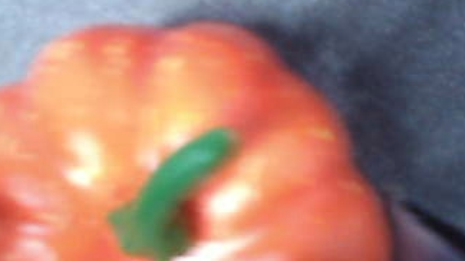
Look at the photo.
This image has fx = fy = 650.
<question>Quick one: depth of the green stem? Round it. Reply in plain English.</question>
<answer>The distance between the camera and the green stem comes out to 3 inches.</answer>
